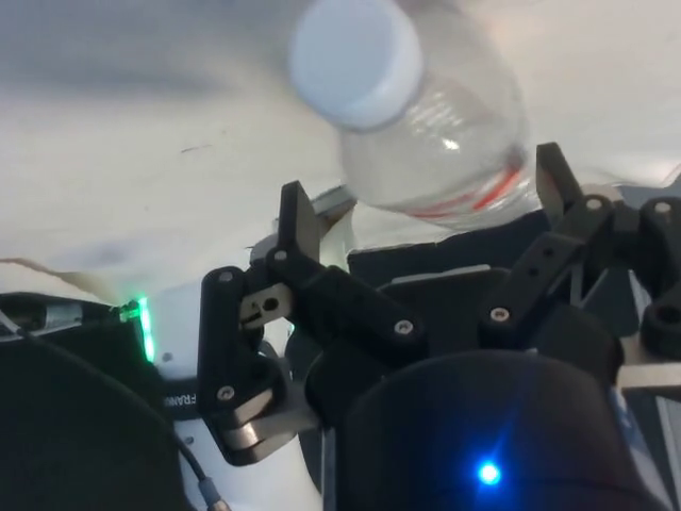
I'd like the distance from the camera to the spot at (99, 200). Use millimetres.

384 mm

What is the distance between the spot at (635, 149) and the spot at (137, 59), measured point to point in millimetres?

462 mm

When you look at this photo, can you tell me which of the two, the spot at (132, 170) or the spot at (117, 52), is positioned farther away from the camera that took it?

the spot at (132, 170)

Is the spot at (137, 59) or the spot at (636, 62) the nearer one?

the spot at (137, 59)

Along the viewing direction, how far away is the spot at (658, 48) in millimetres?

303 mm

